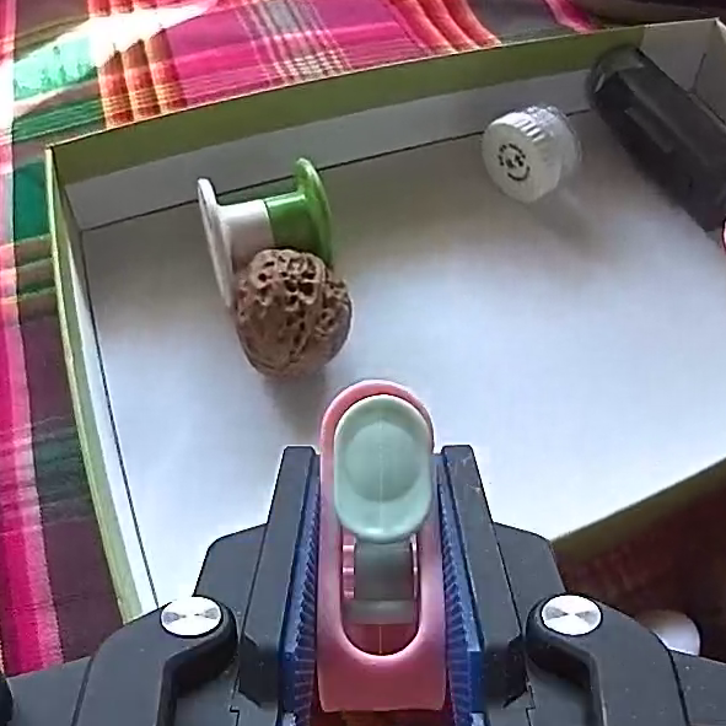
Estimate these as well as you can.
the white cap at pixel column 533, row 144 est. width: 3cm.
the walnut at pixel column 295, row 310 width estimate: 3cm.
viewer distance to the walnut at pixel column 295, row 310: 17cm.
